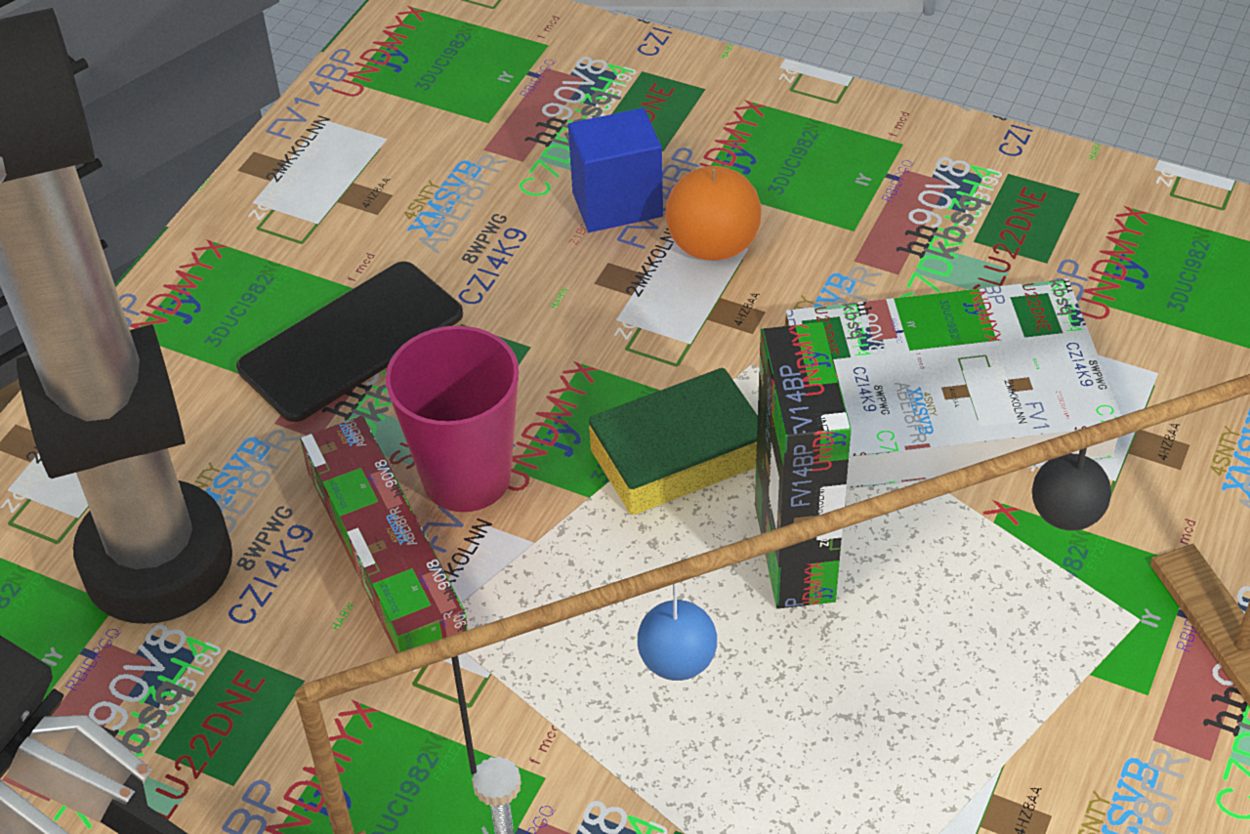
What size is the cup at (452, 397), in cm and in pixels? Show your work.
Real size ~ 12.2 cm
Endpoints: (452, 326), (452, 510)
Size in the image = 510 - 326 = 184 px
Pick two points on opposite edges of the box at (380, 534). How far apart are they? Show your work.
Real size ~ 4.9 cm
Endpoints: (347, 551), (416, 517)
Size in the image = sqrt((416 - 347)**2 + (551 - 517)**2) = 77 px
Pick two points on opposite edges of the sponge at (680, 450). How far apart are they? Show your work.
Real size ~ 7.2 cm
Endpoints: (658, 392), (696, 489)
Size in the image = sqrt((696 - 658)**2 + (489 - 392)**2) = 104 px
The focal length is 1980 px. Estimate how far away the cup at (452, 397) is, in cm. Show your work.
Distance = focal length * real size / size in the image = 1980 * 12.2 / 184 = 131.3 cm
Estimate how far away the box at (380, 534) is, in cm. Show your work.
Distance = focal length * real size / size in the image = 1980 * 4.9 / 77 = 126.0 cm
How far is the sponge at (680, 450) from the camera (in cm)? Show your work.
Distance = focal length * real size / size in the image = 1980 * 7.2 / 104 = 137.1 cm
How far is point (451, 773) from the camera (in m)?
1.185
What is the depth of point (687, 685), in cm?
122.0
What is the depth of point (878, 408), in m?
1.318
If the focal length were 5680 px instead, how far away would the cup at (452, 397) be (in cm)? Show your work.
Distance = focal length * real size / size in the image = 5680 * 12.2 / 184 = 376.6 cm
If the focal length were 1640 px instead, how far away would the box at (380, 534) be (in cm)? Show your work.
Distance = focal length * real size / size in the image = 1640 * 4.9 / 77 = 104.4 cm
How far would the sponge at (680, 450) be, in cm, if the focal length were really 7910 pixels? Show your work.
Distance = focal length * real size / size in the image = 7910 * 7.2 / 104 = 547.6 cm
